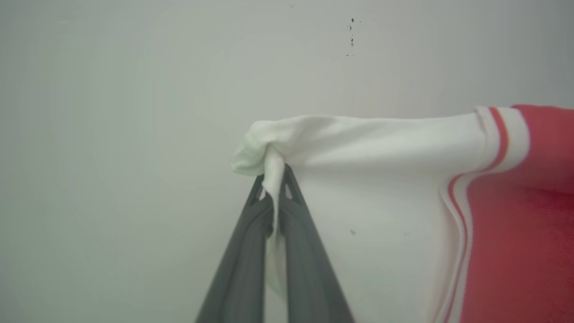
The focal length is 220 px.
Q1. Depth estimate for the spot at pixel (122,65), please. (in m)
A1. It's 0.327 m away.

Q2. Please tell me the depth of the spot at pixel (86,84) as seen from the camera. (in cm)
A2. Its depth is about 32.0 cm.

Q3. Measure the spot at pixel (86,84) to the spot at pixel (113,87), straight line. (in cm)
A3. About 3.8 cm.

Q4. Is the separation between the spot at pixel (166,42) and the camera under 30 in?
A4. yes

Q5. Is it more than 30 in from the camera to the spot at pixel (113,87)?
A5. no

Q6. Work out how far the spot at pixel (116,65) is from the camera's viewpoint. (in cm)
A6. It's 32.5 cm away.

